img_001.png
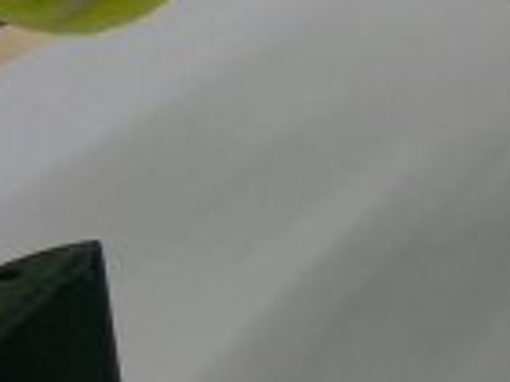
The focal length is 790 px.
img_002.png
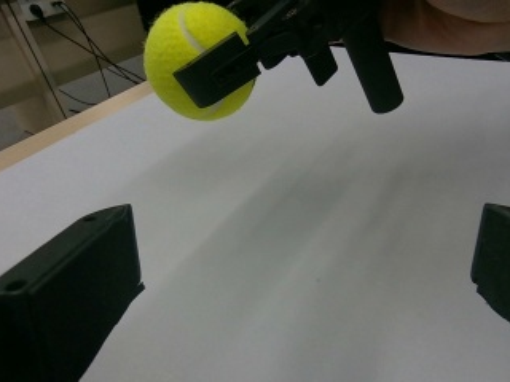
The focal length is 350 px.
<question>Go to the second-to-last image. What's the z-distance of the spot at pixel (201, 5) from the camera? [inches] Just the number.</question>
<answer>20.2</answer>
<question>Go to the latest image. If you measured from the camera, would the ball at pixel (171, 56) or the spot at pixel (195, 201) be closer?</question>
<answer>ball at pixel (171, 56)</answer>
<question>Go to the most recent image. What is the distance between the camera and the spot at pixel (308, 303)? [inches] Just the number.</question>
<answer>8.7</answer>
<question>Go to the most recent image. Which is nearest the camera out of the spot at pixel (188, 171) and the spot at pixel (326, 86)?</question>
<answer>spot at pixel (188, 171)</answer>
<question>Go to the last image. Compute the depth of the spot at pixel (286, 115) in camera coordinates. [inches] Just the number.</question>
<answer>16.9</answer>
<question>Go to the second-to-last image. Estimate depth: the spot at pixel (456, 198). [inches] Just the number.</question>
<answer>12.4</answer>
